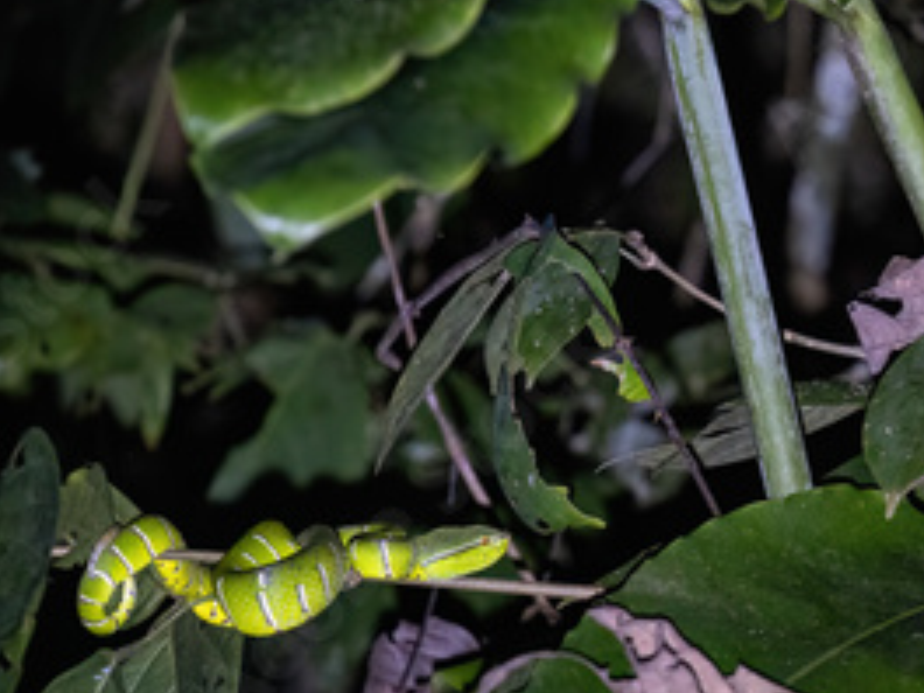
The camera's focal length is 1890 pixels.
- the green plant stem at pixel column 733, row 239 distance from lens (inches): 26.6
- the snake body coil distance to camera (inches): 31.8
- the spot at column 232, row 89 vs the spot at column 838, row 568 nearer: spot at column 232, row 89
- the spot at column 477, row 64 distance from lens (inches): 21.3
- sensor-to-spot at column 764, row 610 distance (inches): 26.8
